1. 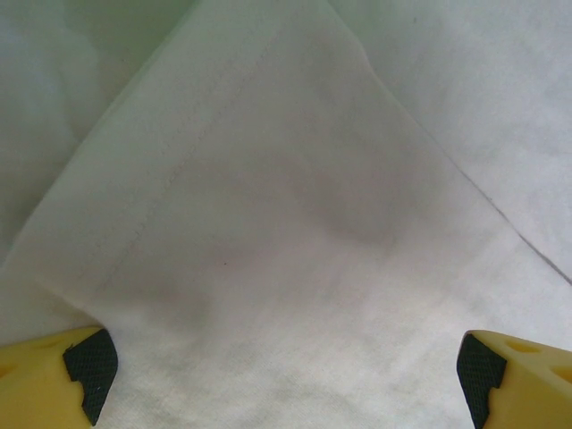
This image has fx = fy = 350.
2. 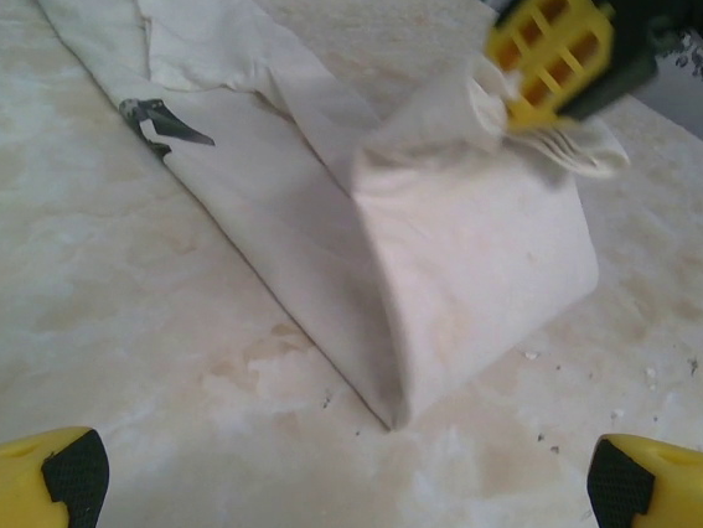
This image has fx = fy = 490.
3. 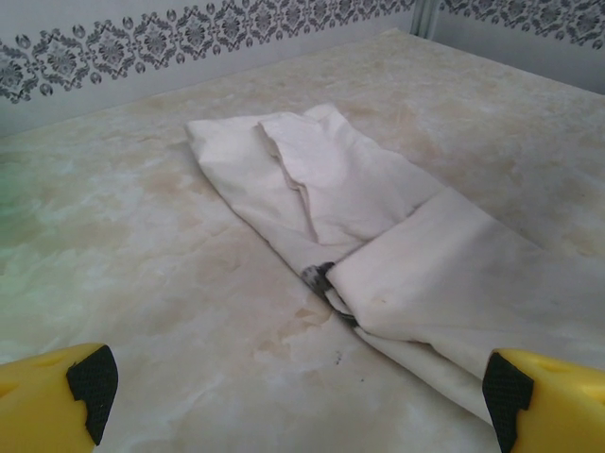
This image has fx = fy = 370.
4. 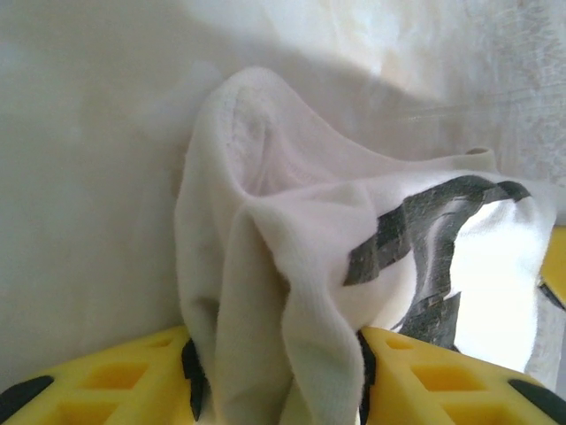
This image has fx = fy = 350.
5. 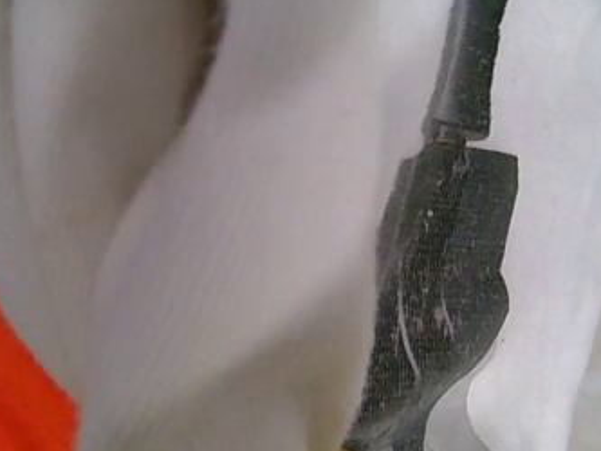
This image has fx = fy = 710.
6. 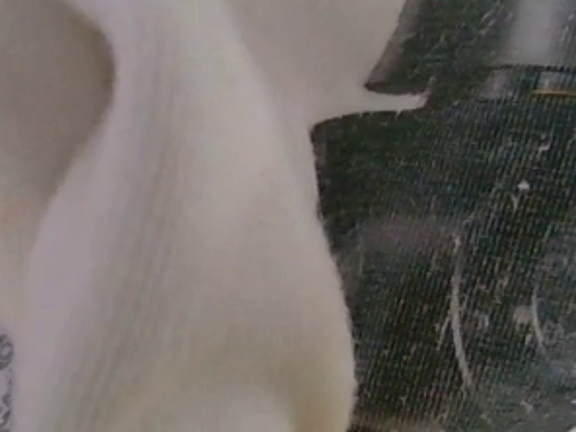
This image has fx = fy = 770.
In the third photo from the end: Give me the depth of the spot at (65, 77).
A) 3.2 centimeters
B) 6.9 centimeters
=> B
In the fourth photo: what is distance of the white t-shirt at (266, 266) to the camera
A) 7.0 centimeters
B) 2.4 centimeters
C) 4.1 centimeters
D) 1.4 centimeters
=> A
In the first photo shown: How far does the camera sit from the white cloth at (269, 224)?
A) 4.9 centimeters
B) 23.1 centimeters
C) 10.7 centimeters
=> C
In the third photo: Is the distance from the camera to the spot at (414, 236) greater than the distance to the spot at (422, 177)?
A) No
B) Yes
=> A
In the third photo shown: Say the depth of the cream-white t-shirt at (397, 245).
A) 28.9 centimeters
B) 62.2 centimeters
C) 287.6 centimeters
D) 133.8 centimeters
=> A
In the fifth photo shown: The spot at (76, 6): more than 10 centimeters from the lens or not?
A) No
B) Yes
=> A
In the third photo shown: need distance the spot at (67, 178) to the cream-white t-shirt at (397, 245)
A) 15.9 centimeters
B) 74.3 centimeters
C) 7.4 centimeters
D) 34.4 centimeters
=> D
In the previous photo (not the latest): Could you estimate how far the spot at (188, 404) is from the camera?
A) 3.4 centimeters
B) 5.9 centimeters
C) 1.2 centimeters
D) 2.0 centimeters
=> B
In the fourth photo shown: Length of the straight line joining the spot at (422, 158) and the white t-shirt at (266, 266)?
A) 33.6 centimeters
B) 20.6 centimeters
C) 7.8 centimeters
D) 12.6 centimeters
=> D
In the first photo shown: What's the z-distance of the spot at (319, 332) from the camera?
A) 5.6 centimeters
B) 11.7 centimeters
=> B
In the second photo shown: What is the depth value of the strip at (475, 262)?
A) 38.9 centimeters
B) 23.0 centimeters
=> B
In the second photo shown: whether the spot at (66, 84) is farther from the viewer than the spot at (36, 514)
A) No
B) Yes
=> B
